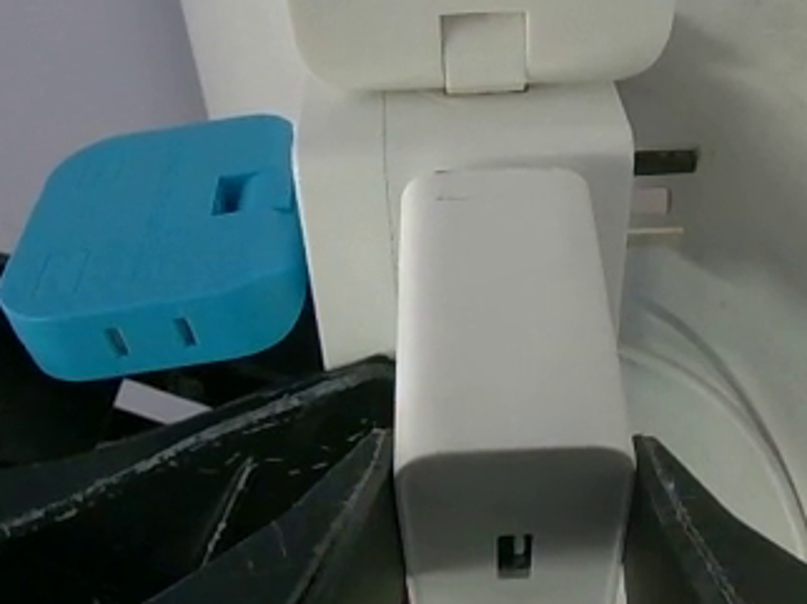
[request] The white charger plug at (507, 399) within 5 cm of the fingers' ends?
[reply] yep
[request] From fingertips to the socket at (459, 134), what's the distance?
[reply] I'd put it at 0.054 m.
